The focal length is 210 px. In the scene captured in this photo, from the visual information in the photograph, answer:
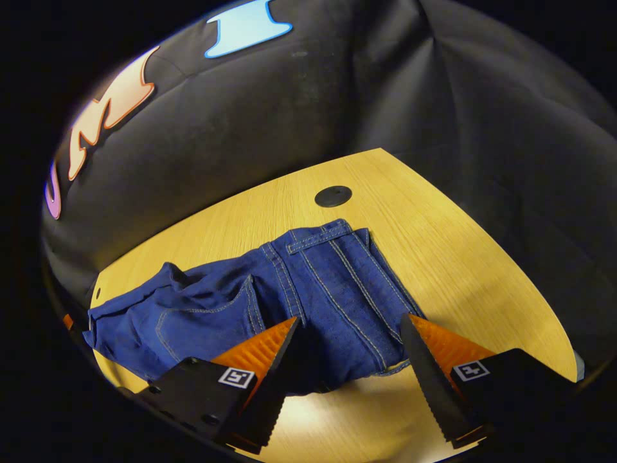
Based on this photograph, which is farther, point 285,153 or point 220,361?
point 285,153

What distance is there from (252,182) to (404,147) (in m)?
0.357

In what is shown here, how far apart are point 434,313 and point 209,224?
37.7 centimetres

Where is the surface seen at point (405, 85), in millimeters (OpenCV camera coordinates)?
(191, -376, 313)

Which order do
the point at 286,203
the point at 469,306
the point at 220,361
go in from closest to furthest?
the point at 220,361, the point at 469,306, the point at 286,203

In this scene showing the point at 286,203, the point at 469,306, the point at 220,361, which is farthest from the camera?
the point at 286,203

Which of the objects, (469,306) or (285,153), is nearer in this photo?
(469,306)

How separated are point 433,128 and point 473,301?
480 mm

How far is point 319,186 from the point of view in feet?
1.064

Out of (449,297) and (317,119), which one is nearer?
(449,297)

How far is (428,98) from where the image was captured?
1.091 ft

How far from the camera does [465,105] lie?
0.311m

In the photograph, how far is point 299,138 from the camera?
1.243 ft

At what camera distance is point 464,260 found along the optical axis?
149mm

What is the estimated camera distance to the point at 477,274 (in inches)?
5.26

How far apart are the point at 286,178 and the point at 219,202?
0.514 ft

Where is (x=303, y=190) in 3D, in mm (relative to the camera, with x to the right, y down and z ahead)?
(-10, -75, 329)

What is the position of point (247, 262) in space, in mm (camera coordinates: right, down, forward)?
(-68, 37, 221)

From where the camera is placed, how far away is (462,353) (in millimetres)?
61

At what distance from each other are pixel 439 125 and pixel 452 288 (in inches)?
18.87

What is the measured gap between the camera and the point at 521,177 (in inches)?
9.92

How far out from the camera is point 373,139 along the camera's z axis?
0.402 m

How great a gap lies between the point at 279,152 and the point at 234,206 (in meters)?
0.147
